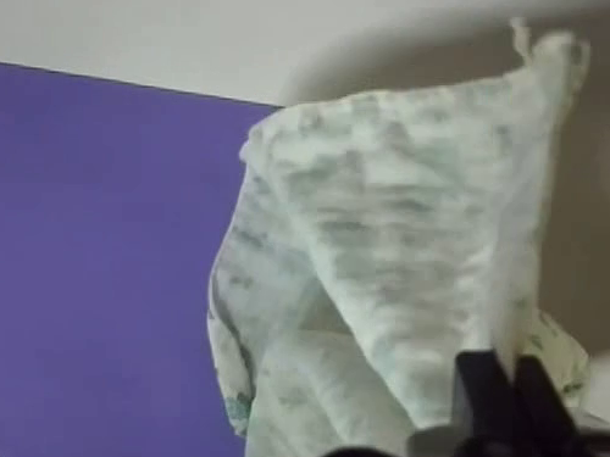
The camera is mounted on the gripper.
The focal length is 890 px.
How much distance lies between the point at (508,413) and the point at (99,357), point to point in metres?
0.280
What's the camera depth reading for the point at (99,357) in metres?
0.390
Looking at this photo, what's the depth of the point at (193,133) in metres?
0.366
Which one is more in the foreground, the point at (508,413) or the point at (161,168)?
point at (508,413)
